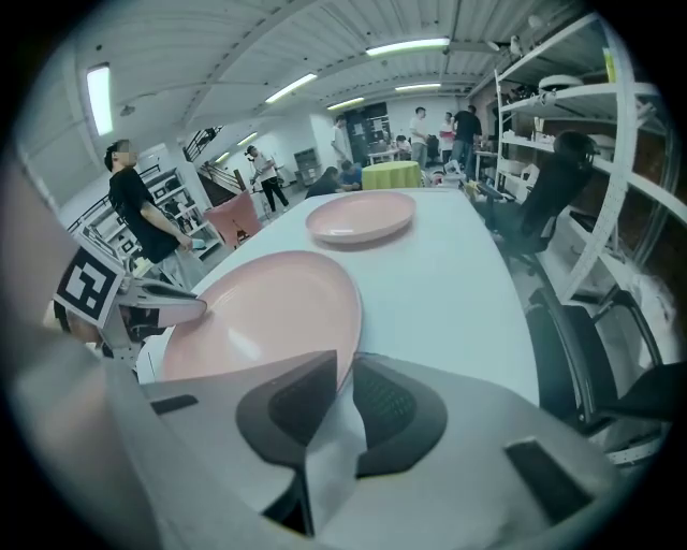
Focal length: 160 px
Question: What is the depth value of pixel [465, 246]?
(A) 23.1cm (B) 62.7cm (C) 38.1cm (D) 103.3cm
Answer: (A) 23.1cm

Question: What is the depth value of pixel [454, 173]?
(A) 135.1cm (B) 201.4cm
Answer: (B) 201.4cm

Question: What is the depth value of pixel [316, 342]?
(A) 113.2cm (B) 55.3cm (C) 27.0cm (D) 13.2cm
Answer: (D) 13.2cm

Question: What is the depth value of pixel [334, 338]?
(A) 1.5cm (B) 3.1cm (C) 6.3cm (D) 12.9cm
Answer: (D) 12.9cm

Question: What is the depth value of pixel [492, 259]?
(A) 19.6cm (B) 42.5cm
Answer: (A) 19.6cm

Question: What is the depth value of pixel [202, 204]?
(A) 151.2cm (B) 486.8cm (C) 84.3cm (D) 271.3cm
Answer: (D) 271.3cm

